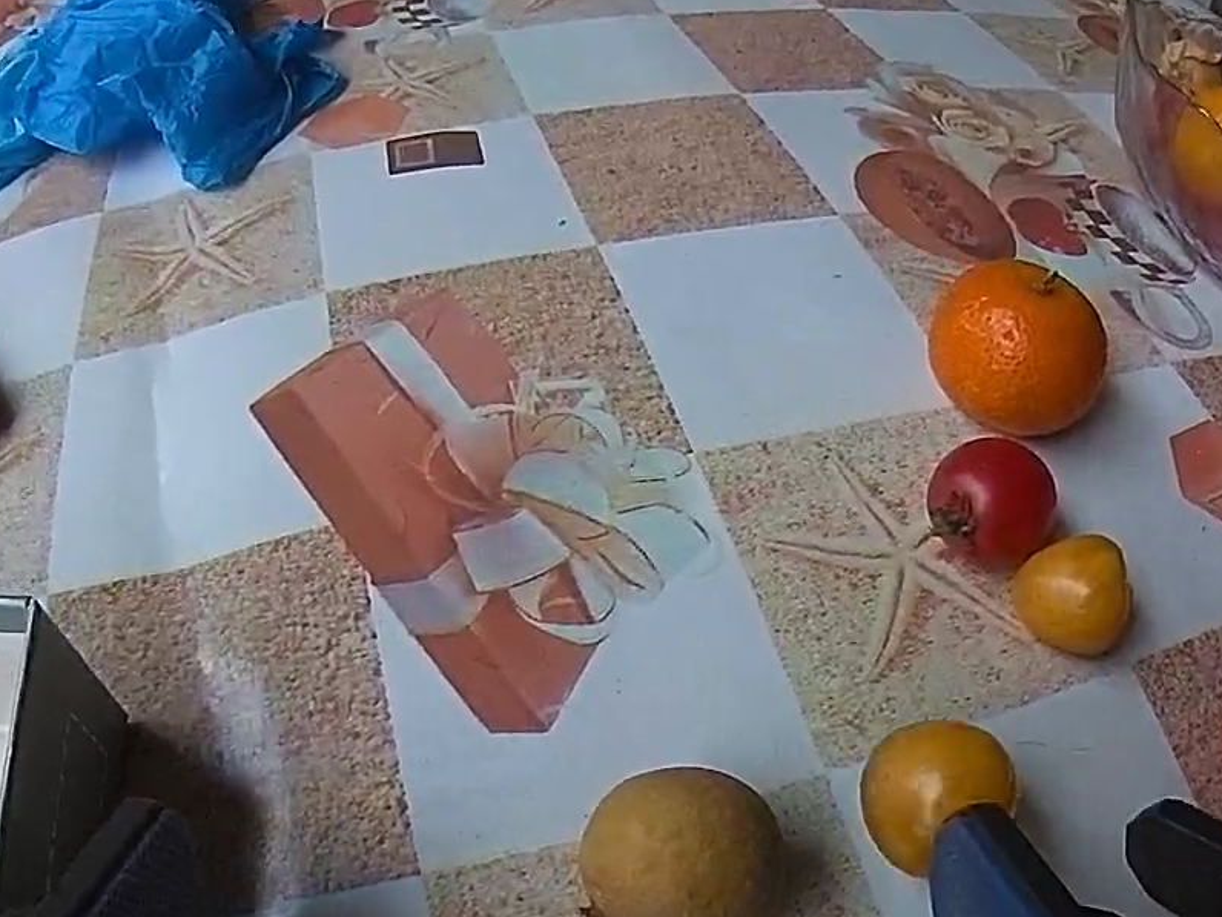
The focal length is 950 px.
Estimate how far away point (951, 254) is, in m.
0.22
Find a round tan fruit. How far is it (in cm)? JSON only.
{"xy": [682, 847], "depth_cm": 11.2}
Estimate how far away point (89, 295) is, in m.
0.21
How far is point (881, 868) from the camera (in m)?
0.13
